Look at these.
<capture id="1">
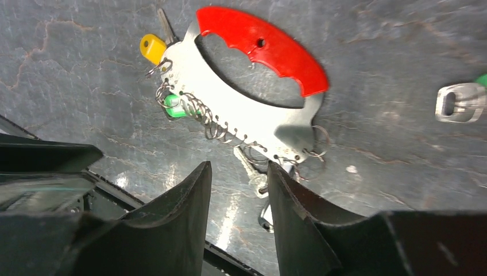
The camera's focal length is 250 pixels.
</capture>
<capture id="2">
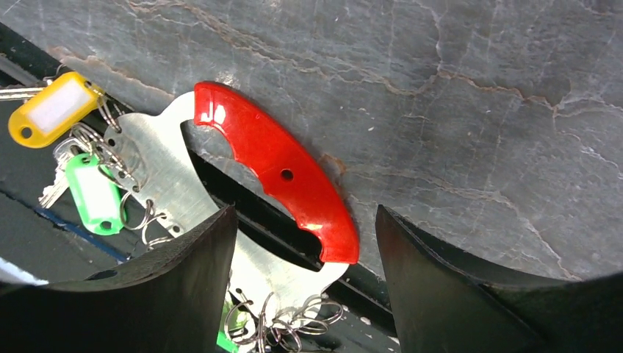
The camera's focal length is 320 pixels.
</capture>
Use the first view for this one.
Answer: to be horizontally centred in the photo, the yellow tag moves right.
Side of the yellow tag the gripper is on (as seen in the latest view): right
